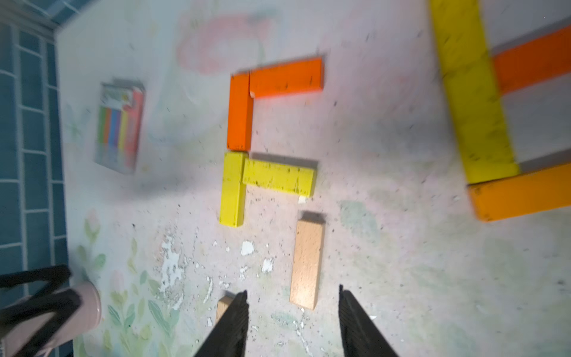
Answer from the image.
- length estimate for the tan plank @ (x=310, y=231): 9.0 cm
- the tan plank @ (x=310, y=231) ↔ the orange block @ (x=296, y=77) distance: 15.9 cm
- depth of the tan plank @ (x=310, y=231): 22.0 cm
- camera depth of the orange block @ (x=296, y=77): 22.3 cm
- the tan plank @ (x=310, y=231) width, estimated: 3.0 cm
- width across the yellow block @ (x=288, y=179): 2.9 cm
